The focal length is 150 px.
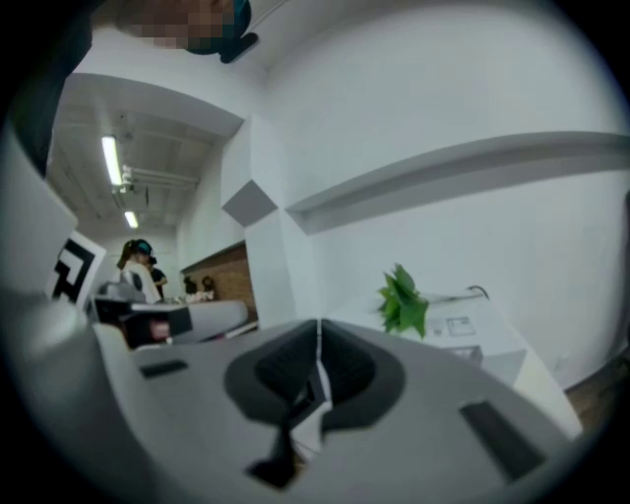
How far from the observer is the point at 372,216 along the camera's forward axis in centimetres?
67.1

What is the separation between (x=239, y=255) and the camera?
1.436 metres

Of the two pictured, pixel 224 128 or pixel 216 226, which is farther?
pixel 216 226

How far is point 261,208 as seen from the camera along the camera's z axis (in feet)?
2.600

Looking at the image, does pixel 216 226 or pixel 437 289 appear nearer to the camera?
pixel 437 289

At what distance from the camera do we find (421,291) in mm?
548

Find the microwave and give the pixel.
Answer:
(472, 330)

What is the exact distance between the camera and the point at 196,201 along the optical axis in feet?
6.799

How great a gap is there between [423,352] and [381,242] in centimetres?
65.2

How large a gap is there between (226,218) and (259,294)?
2.877ft

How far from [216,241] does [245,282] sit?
1.982 ft

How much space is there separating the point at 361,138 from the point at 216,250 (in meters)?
1.735

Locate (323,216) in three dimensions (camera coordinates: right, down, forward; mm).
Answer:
(33, -188, 828)

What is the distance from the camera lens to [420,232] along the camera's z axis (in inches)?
21.69

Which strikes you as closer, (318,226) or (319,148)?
(319,148)

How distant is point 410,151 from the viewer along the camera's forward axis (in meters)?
0.414

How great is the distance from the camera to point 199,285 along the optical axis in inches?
104.47

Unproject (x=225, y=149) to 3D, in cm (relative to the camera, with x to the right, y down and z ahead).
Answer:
(-67.6, -73.9, 86.8)
